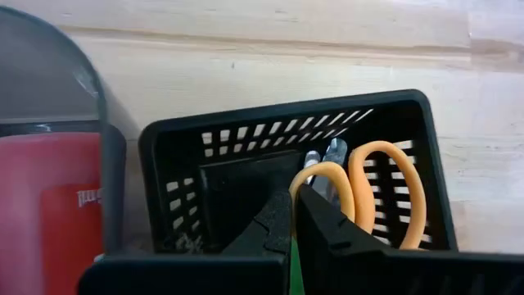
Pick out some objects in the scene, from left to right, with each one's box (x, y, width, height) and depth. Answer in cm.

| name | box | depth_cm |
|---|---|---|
| black plastic basket | [139, 90, 318, 163] | 13.9 |
| orange-handled scissors | [289, 141, 138, 108] | 10.8 |

